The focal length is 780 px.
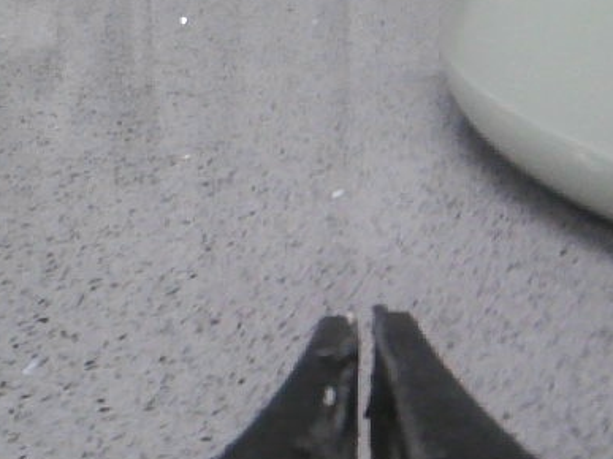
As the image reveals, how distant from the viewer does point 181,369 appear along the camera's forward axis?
0.212 m

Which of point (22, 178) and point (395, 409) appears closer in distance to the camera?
point (395, 409)

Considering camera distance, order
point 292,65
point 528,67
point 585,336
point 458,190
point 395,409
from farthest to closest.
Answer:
point 292,65 → point 458,190 → point 528,67 → point 585,336 → point 395,409

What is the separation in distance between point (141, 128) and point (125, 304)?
4.64 inches

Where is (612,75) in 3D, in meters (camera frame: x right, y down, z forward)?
(0.089, -0.045, 0.221)

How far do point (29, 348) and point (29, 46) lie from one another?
237mm

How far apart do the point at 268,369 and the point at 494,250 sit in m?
0.092

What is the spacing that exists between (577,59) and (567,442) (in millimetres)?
111

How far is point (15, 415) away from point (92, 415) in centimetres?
1.8

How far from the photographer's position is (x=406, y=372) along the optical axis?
0.305 ft

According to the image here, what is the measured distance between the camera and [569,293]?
24.0 cm

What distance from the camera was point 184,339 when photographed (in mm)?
222

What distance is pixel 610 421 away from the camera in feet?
0.644

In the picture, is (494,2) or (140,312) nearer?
(140,312)

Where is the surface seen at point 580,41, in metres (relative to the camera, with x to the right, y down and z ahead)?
(0.082, -0.056, 0.226)

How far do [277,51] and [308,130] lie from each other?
97mm

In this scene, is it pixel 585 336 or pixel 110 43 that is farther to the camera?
pixel 110 43

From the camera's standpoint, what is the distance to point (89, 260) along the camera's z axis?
0.252m

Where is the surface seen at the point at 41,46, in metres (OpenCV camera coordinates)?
(-0.135, -0.094, 0.408)

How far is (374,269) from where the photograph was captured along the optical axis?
0.819 ft

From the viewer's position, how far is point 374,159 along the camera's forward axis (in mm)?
313

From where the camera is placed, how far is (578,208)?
28.4cm

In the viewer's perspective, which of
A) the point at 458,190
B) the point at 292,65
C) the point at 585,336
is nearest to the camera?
the point at 585,336
